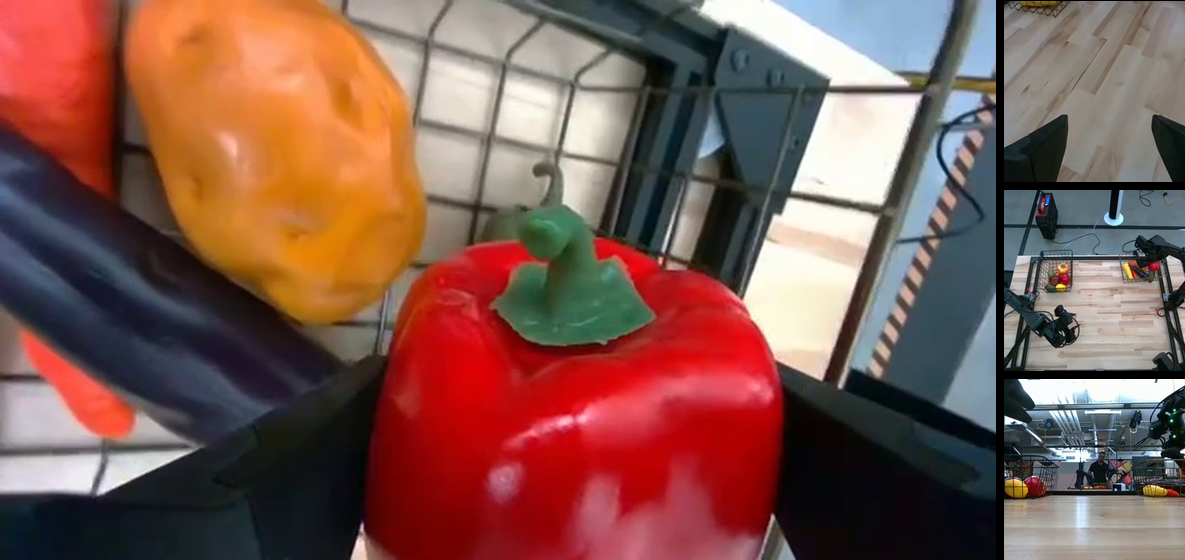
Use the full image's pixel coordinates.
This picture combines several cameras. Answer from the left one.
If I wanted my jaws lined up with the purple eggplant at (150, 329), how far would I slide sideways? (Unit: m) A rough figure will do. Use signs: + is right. -0.10
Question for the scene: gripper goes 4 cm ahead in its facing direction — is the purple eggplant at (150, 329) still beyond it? no
